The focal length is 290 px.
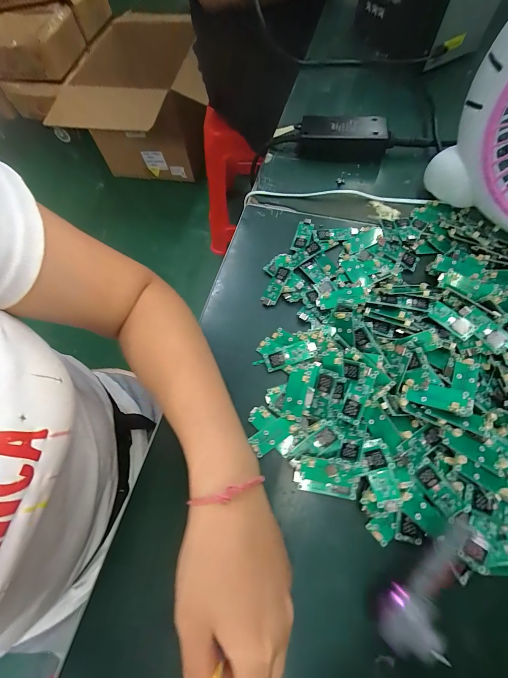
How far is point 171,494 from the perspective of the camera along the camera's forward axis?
351 millimetres

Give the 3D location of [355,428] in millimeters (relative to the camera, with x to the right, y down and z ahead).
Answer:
(88, 78, 250)

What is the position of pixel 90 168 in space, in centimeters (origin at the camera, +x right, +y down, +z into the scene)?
(-84.3, -88.0, 147.5)

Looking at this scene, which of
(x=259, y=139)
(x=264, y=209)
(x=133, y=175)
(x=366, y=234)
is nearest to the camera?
(x=366, y=234)

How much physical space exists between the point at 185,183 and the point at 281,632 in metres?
1.630

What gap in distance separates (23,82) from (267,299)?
1.711 m

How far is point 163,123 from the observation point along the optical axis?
118.6 centimetres

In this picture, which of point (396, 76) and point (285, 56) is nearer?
point (396, 76)

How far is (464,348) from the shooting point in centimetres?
27.6

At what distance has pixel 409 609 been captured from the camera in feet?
0.599

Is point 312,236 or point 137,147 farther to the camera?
point 137,147

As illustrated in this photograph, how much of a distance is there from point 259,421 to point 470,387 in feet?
0.602

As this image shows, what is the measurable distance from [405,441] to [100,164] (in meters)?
1.805

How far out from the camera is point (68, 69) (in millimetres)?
1127

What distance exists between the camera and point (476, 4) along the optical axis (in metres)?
0.379

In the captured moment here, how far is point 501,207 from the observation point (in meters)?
0.297

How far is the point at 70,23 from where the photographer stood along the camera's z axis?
3.793 feet

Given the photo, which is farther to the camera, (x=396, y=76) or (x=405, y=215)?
(x=396, y=76)

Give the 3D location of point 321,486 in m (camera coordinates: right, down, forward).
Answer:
(0.057, 0.125, 0.242)

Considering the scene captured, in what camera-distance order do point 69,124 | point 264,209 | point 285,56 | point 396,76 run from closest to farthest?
point 264,209
point 396,76
point 285,56
point 69,124

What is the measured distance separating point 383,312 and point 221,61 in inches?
28.22

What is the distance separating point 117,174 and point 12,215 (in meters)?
1.624

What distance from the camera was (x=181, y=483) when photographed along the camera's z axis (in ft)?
1.158
